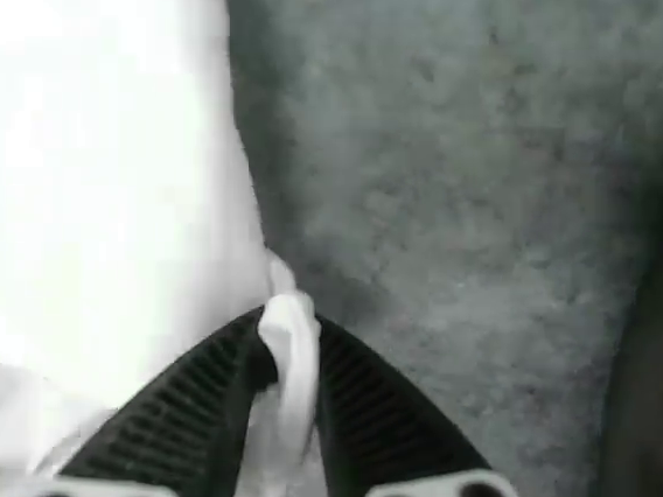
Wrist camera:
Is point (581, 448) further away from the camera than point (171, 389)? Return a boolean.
True
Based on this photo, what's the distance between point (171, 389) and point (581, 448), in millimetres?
122 millimeters.
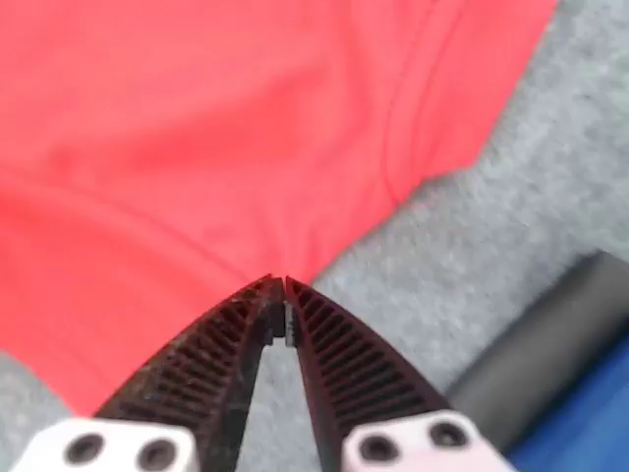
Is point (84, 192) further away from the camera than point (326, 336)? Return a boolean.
True
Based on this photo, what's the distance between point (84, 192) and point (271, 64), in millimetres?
78 millimeters.
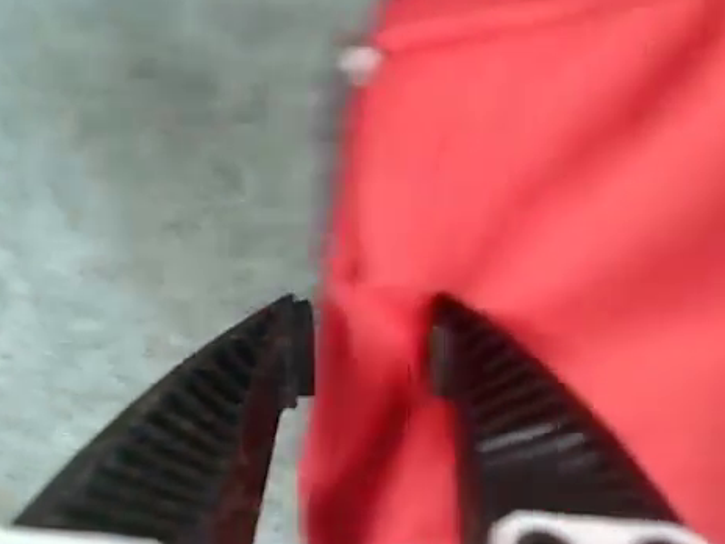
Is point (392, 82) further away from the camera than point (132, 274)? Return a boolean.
False
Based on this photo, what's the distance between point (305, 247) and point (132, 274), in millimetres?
35 millimeters.
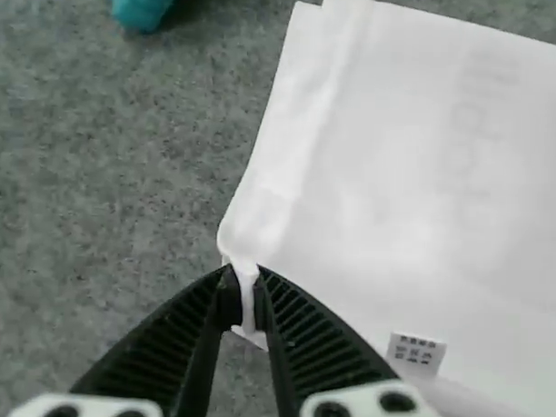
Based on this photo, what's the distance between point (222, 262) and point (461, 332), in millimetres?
88 millimeters.
